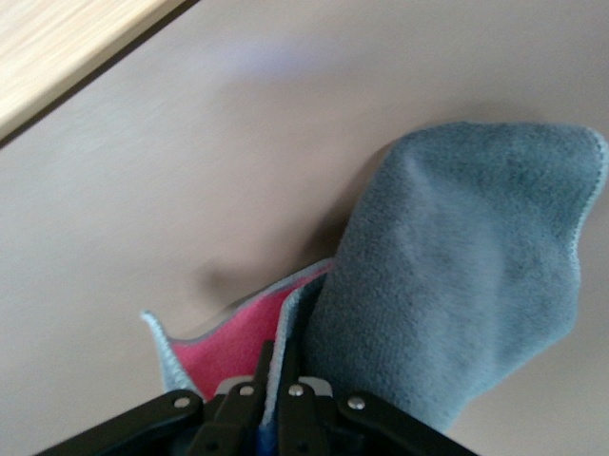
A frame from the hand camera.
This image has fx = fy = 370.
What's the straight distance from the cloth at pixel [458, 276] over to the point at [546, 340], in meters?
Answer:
0.060 meters or so.
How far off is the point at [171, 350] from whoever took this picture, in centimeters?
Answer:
Somewhere near 16.9 centimeters.
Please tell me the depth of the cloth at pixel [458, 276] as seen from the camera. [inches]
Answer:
Looks like 6.5 inches.
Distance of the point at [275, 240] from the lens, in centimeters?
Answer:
Around 19.3 centimeters.
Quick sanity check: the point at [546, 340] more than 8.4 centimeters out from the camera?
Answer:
Yep.
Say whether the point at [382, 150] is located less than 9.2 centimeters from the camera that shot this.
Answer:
Nope.
